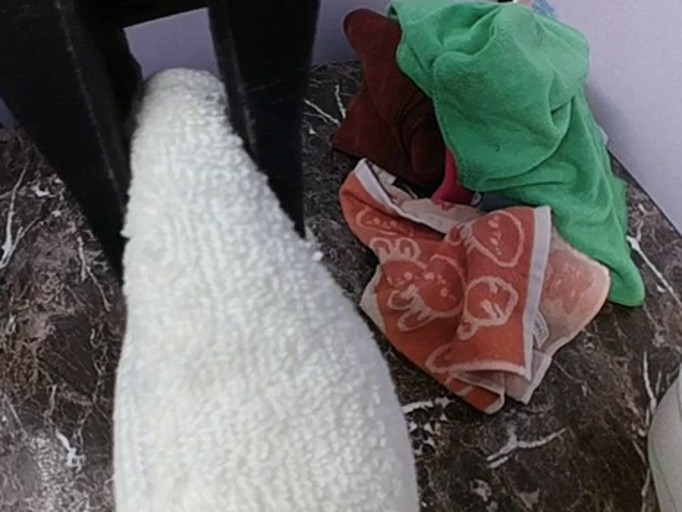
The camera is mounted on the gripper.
- Quick one: depth of point <163, 503>? I need it in cm.
- Approximately 5.3cm
- Find the depth of point <233, 333>. I need it in cm.
- Approximately 6.3cm
- Which is farther from the spot the photo was taken from, point <35, 214> or point <358, 449>?
- Point <35, 214>
- Can you tell how far point <437, 354> is from the camera? I need it in cm.
- Approximately 33.7cm
- Which object lies further away from the lens, point <138, 385> or point <361, 195>?
- Point <361, 195>
